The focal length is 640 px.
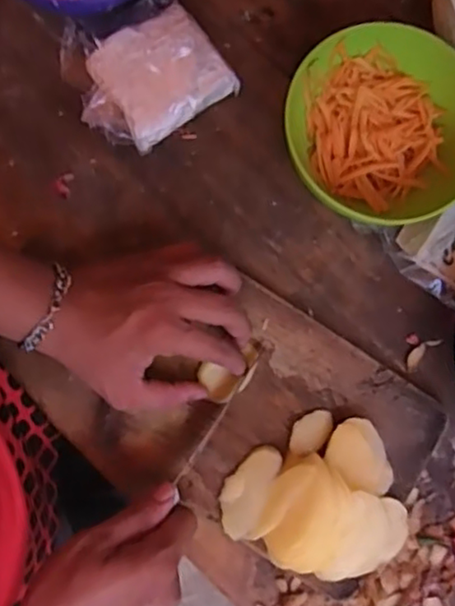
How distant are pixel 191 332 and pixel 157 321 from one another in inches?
0.98

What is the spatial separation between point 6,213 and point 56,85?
11.2 centimetres

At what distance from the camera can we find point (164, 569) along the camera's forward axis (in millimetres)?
419

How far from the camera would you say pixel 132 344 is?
0.437m

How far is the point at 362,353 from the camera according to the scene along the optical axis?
505 mm

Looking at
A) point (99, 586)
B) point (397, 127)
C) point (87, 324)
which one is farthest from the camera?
point (397, 127)

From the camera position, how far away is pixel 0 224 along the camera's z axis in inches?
20.14

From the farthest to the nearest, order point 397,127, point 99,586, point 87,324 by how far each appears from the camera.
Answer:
point 397,127
point 87,324
point 99,586

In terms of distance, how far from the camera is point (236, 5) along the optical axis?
54.0 centimetres

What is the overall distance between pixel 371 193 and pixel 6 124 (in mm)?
301

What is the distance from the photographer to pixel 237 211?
0.523m

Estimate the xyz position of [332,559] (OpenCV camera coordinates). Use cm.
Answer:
(7.7, 18.4, 47.4)

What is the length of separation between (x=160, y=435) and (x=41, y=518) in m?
0.107

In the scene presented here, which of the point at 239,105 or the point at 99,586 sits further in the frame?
the point at 239,105

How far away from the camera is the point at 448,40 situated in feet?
1.533

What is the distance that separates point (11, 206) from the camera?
1.687 ft

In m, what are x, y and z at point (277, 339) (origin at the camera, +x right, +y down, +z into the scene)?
(0.040, 0.027, 0.501)

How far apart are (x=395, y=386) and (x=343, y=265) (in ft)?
0.346

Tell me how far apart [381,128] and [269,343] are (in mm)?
190

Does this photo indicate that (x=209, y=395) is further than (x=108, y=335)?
Yes

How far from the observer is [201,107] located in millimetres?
507

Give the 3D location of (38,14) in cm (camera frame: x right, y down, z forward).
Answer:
(-15.6, -23.9, 52.4)
